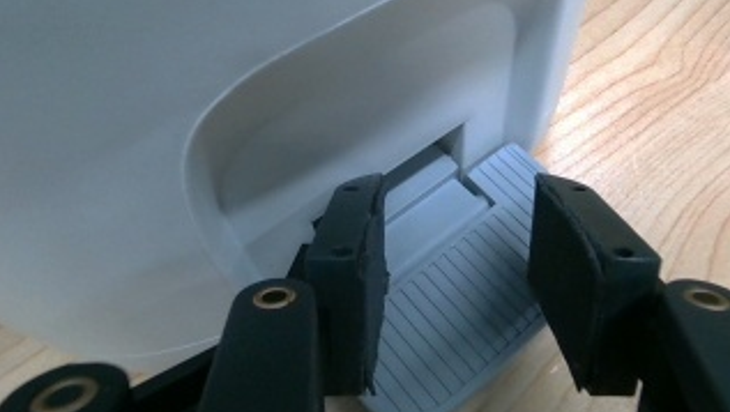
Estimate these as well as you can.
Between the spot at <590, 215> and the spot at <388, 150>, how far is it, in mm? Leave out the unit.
36
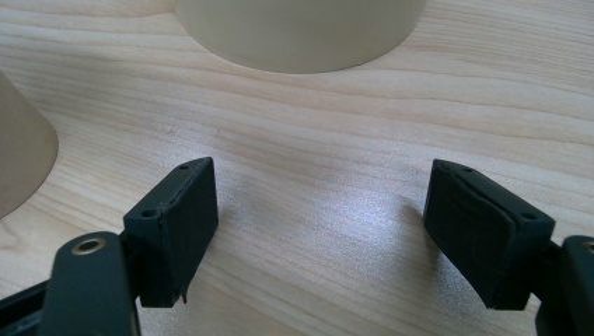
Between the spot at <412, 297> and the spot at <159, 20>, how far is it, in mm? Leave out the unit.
166
